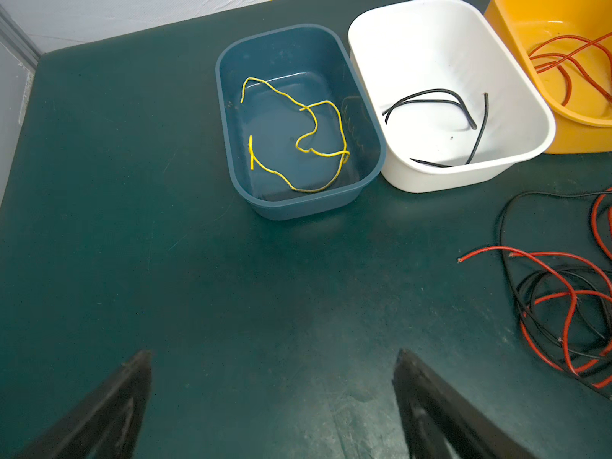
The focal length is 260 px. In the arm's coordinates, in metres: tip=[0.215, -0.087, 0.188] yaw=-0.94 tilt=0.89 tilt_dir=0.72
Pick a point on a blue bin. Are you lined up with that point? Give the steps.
Blue bin: pixel (296, 56)
Where the gripper would land if lowered vertically: (286, 354)
Error right in the picture ≈ 0.026 m
Error up in the picture ≈ 0.366 m
Picture right, in the arm's axes = (cos(yaw), sin(yaw)) = (cos(-0.94), sin(-0.94)) = (0.590, -0.808)
Picture up, in the arm's axes = (-sin(yaw), cos(yaw)) = (0.808, 0.590)
Move = error right × picture right + error up × picture up = 0.026 × (0.590, -0.808) + 0.366 × (0.808, 0.590) = (0.311, 0.195) m
Goal = tip + move = (0.215, -0.087) + (0.311, 0.195) = (0.526, 0.108) m
Length of the move = √(0.311² + 0.195²) = 0.367 m
Lined up (within 0.02 m)? 0.367 ≥ 0.02, so no
